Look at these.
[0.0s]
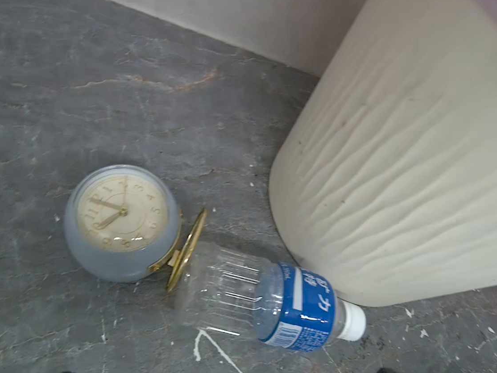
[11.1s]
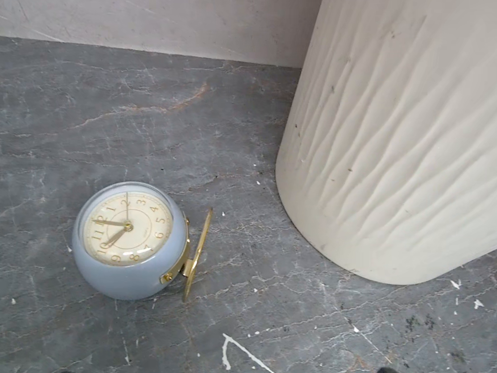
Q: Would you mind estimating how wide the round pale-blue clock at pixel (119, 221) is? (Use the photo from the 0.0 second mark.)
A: 0.086m
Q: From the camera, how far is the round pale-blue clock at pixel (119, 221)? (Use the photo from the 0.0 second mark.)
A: 0.228m
